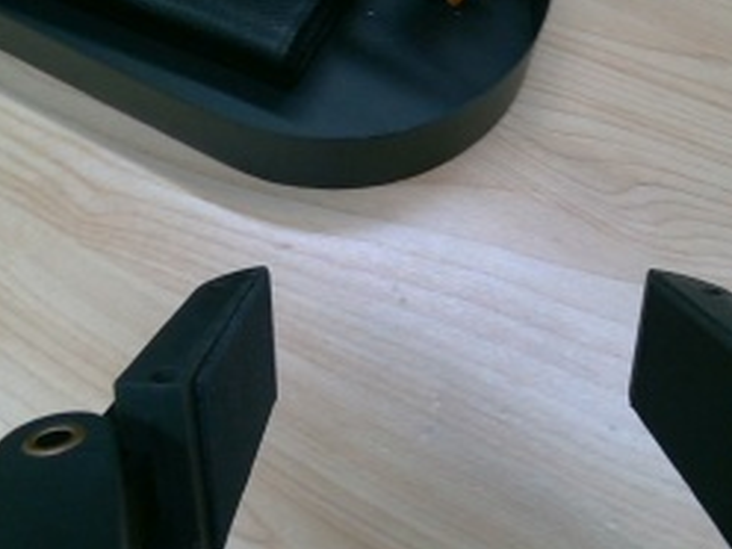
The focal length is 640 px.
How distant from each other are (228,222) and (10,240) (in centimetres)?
6.9

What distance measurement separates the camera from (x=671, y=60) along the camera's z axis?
243mm

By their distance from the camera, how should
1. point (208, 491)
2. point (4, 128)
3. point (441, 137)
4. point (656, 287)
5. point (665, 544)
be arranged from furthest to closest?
point (4, 128) > point (441, 137) > point (665, 544) > point (656, 287) > point (208, 491)

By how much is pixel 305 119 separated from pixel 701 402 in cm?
17.4

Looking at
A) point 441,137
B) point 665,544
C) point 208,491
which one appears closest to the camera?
point 208,491

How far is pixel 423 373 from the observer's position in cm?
19.4

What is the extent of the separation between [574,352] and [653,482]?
0.044 metres

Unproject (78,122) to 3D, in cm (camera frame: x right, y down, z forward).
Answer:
(-9.9, -5.3, 22.9)

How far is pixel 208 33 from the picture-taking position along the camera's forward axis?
8.84 inches

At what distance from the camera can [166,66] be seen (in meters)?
0.235

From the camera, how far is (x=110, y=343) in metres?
0.198

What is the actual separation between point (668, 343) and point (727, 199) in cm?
15.6

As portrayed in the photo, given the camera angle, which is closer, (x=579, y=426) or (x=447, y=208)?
(x=579, y=426)

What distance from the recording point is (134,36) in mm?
239

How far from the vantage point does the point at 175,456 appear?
0.239ft

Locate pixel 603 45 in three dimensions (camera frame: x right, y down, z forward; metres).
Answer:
(0.093, -0.089, 0.245)

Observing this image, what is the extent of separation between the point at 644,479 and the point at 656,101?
0.139 metres

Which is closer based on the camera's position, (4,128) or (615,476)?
(615,476)

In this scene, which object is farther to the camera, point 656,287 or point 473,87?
point 473,87

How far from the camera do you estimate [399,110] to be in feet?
0.752

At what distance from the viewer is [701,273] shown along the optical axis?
8.17 inches

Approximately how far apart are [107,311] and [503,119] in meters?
0.149

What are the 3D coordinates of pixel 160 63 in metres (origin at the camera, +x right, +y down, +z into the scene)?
(-0.073, -0.075, 0.235)
